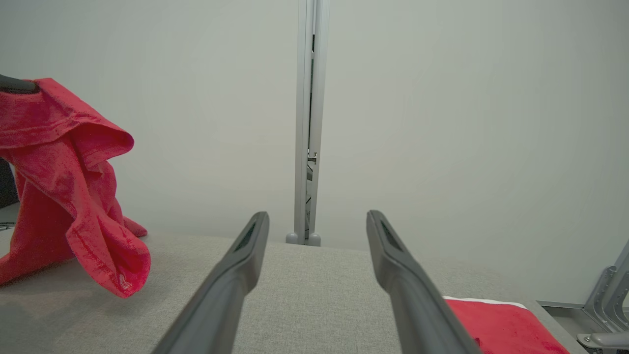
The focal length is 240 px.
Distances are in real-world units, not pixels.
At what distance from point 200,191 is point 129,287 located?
0.483 metres

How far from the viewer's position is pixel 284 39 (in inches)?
23.79

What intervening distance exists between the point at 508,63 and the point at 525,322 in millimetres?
579

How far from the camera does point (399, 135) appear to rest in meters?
0.652

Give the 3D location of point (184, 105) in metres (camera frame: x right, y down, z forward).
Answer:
(-0.360, -0.195, 0.666)

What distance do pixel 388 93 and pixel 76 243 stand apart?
64.6 centimetres

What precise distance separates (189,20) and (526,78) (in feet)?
2.797

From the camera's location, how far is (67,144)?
24.8cm

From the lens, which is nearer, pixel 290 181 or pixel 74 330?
pixel 74 330

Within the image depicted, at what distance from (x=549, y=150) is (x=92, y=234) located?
0.944 meters

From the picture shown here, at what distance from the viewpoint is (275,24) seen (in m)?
0.596

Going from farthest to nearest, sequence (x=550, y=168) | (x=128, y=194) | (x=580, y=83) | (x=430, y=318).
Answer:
(x=128, y=194) > (x=550, y=168) > (x=580, y=83) > (x=430, y=318)

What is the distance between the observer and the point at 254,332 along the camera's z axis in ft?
0.880

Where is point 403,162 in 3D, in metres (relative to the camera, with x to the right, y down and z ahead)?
(0.245, -0.040, 0.672)

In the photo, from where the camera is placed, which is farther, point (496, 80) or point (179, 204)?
point (179, 204)

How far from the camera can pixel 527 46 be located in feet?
1.837

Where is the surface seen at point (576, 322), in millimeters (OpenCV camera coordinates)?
(878, 491, 760)

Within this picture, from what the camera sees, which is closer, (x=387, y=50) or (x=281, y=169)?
(x=387, y=50)

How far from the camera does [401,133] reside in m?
0.651

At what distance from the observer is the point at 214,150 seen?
0.696 meters

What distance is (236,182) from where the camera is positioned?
2.362 feet

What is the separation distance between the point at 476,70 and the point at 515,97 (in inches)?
4.87

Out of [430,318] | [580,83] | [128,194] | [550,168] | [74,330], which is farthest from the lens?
[128,194]
